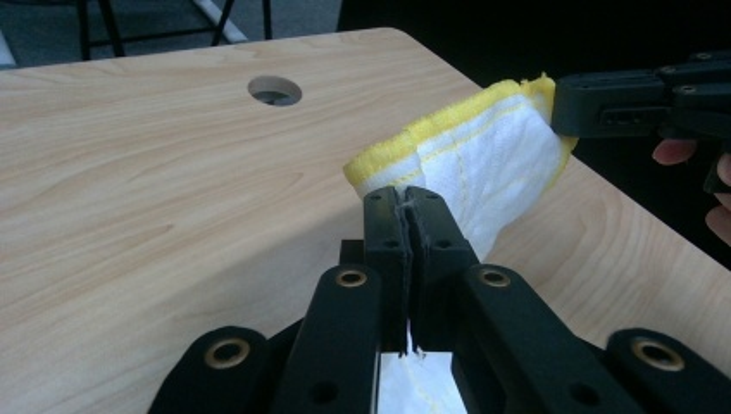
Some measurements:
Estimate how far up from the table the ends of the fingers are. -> I'd estimate 11.9 cm.
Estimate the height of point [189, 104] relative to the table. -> Its height is 0.0 cm.
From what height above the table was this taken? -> The camera is at 20.3 cm.
